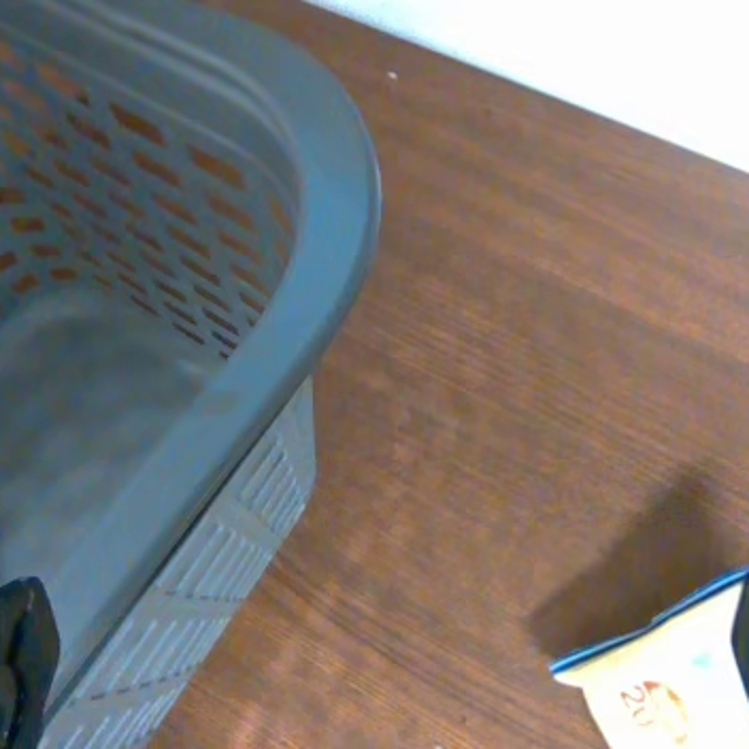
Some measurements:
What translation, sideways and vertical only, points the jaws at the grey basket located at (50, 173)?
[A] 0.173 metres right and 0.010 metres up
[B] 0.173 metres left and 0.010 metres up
[B]
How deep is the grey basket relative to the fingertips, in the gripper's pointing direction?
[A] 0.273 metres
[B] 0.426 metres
[A]
